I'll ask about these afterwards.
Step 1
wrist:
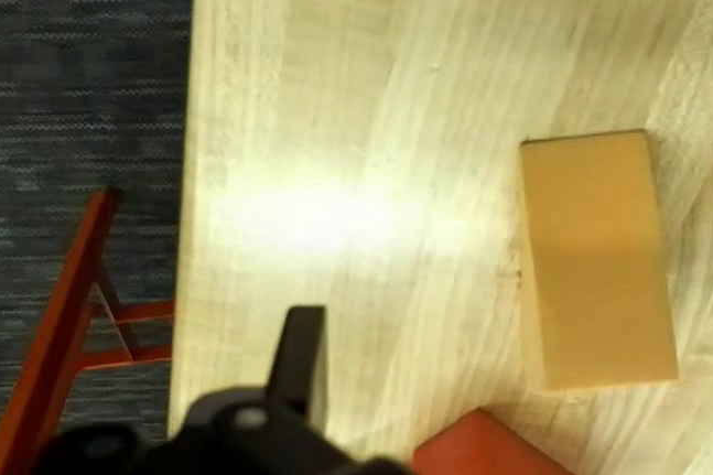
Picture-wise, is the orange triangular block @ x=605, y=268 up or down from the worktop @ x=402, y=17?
Down.
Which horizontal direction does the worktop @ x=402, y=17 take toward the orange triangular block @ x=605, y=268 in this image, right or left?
Right.
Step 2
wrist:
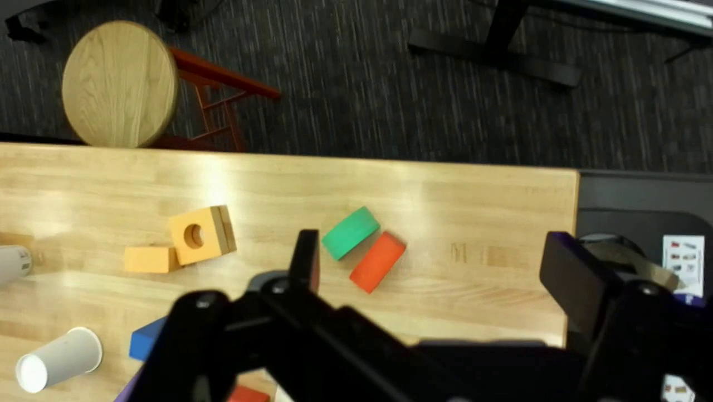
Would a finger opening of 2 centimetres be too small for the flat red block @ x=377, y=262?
Yes.
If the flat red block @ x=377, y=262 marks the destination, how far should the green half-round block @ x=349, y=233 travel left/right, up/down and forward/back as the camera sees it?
3.7 centimetres to the right, then 3.7 centimetres down, then 0.7 centimetres back.
